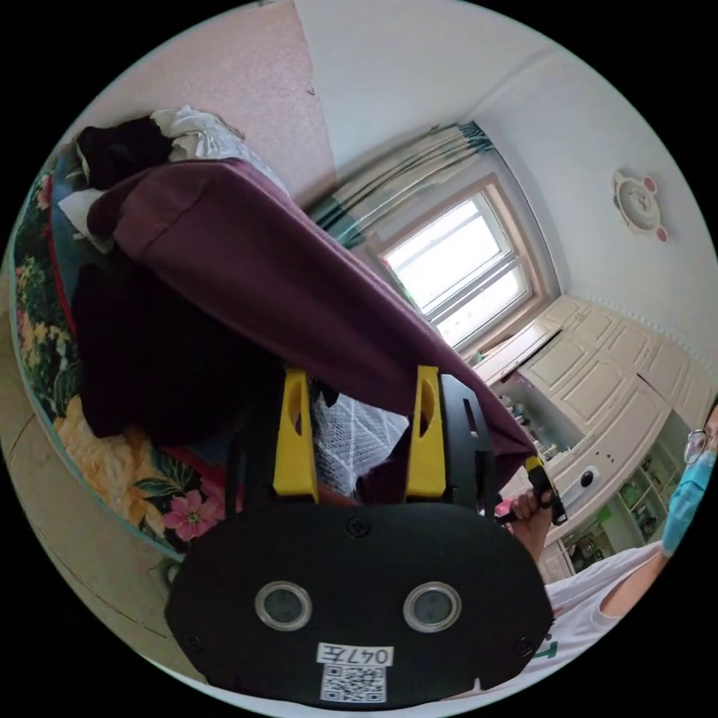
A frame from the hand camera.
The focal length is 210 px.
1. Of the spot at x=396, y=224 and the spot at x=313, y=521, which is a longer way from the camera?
the spot at x=396, y=224
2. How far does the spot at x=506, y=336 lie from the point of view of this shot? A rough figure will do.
2.3 metres
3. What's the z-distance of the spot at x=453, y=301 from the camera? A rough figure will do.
2.3 metres
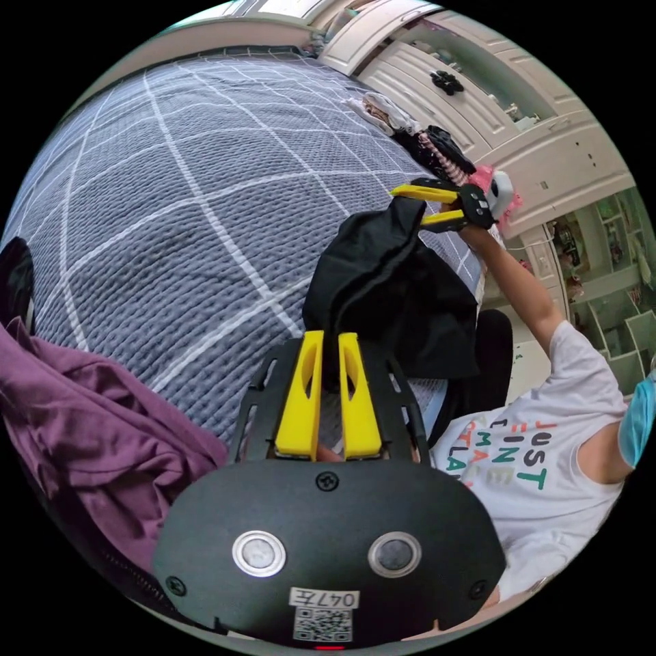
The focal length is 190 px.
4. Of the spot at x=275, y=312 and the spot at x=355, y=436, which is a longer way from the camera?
the spot at x=275, y=312
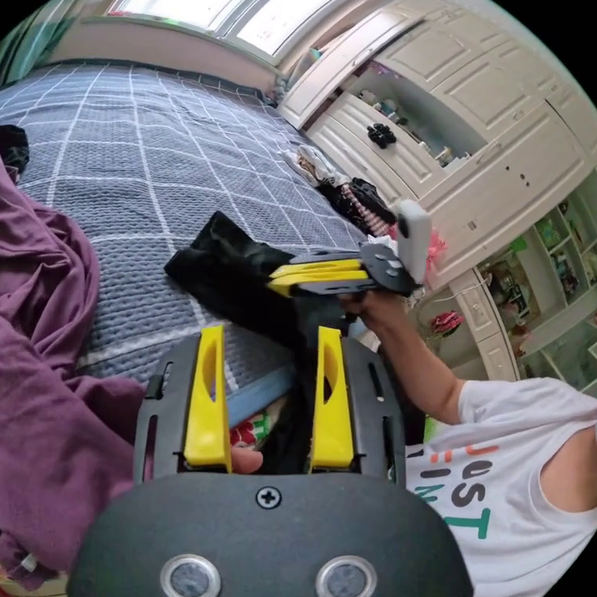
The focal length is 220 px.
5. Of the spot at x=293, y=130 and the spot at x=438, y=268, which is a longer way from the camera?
the spot at x=293, y=130
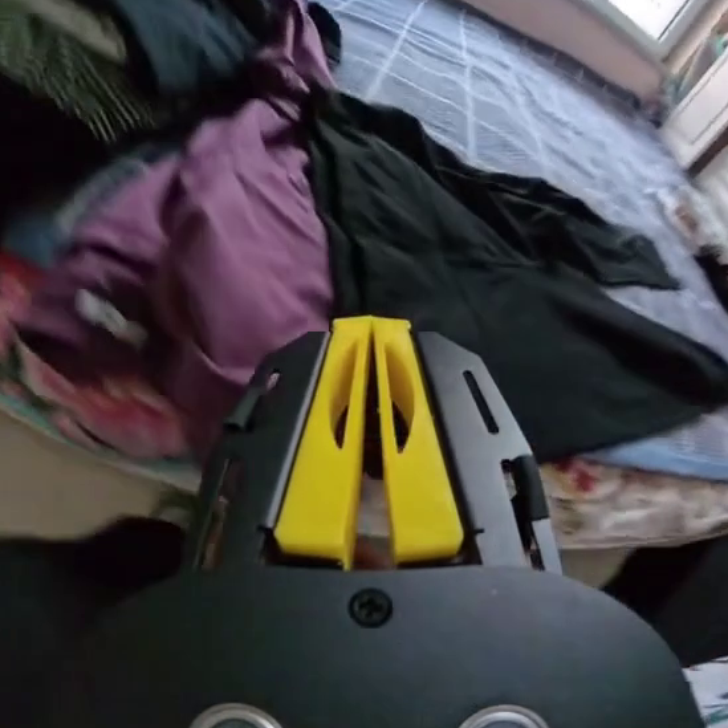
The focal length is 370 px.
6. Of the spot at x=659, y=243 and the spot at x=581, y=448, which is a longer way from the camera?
the spot at x=659, y=243
